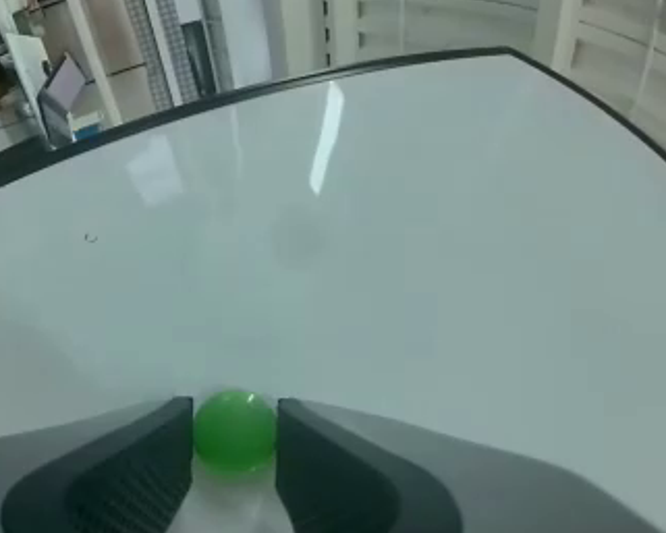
Operator: What's the distance to the point at (245, 368) from the camera position?
(A) 13.3cm
(B) 7.0cm
Robot: (A)
Operator: closer one? the point at (333, 15) / the point at (426, 372)
(A) the point at (333, 15)
(B) the point at (426, 372)
Robot: (B)
Operator: Which is closer to the camera if you compare the point at (42, 73) and the point at (13, 285)?
(A) the point at (13, 285)
(B) the point at (42, 73)
Robot: (A)
Operator: Guess how far the point at (131, 254) is from the lens.
(A) 14.6cm
(B) 28.1cm
Robot: (A)
Operator: How far back from the lens is the point at (476, 428)?
(A) 19.2cm
(B) 12.9cm
Robot: (B)
Operator: what is distance between the point at (245, 368) and the point at (13, 285)
(A) 3.5cm
(B) 7.2cm
(C) 30.7cm
(D) 14.8cm
Robot: (D)
Operator: How far are the point at (42, 73) and the point at (131, 254) from each other?
(A) 1152.2cm
(B) 175.4cm
(C) 615.3cm
(D) 328.5cm
Robot: (B)
